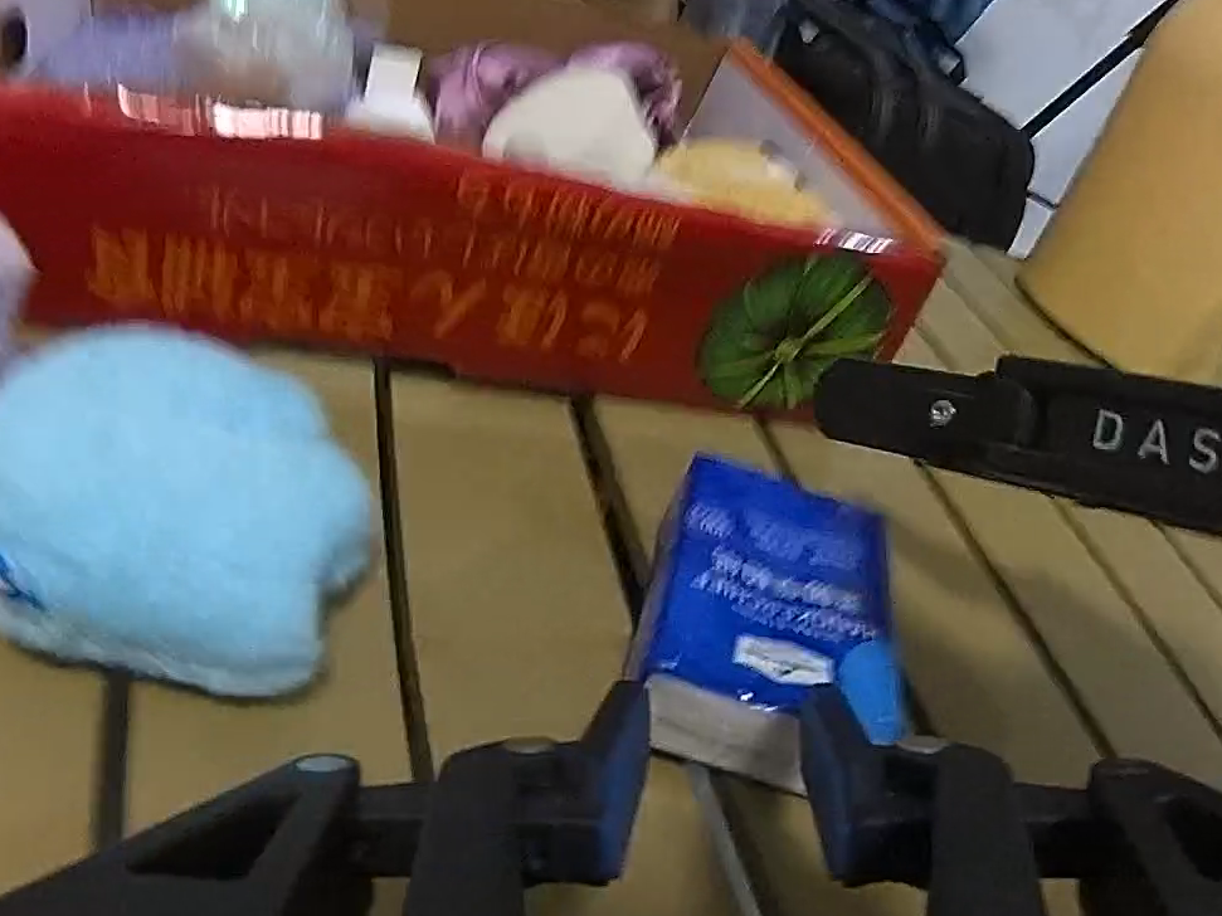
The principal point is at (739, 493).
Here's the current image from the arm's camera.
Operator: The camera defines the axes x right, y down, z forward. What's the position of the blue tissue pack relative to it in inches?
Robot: (0.3, 1.0, 7.6)
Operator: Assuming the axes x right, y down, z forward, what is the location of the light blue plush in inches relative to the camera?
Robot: (-3.8, 0.2, 5.5)
